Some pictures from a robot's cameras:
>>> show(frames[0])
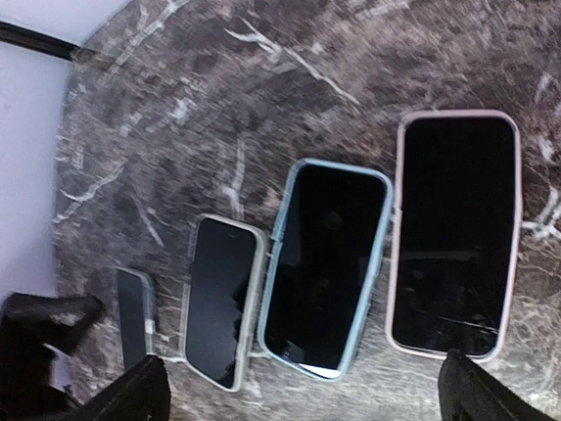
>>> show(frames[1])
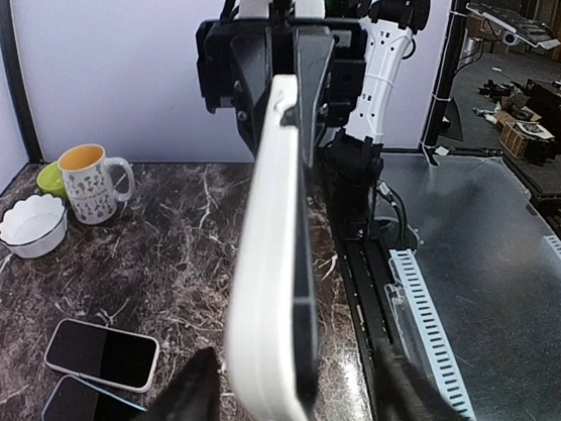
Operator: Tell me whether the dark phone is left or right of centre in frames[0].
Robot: right
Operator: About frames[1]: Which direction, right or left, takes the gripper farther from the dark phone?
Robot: right
